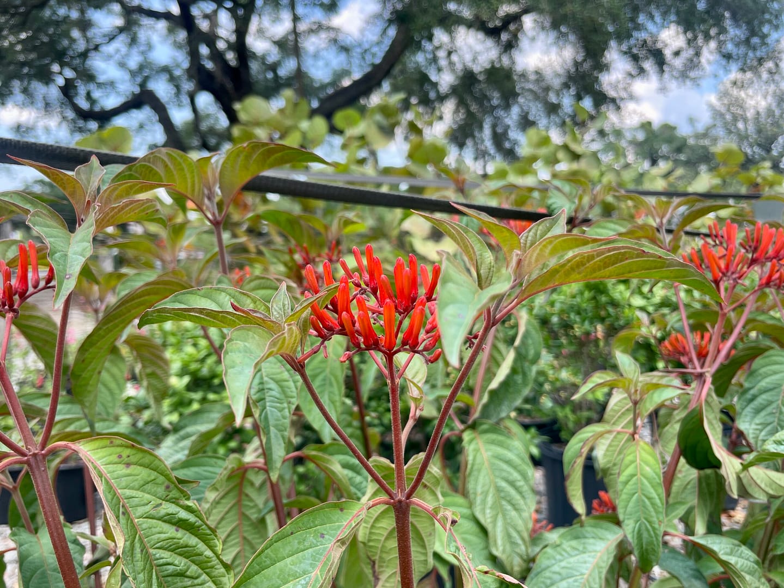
> Tell me the distance from the viewpoint to the flower cluster near <378, 306>.
0.361 meters.
> So how far away from us is the plant stem near <449, 403> in this picture?
0.340 meters.
> i need the depth for the green leaf near <605, 264>
0.305 meters.
> Tell me the distance from the viewpoint to the red tubular flower near <22, 273>.
0.380 meters.
> Which of the spot at pixel <113, 497> and the spot at pixel <770, 414> is the camera farther from?
The spot at pixel <770, 414>.
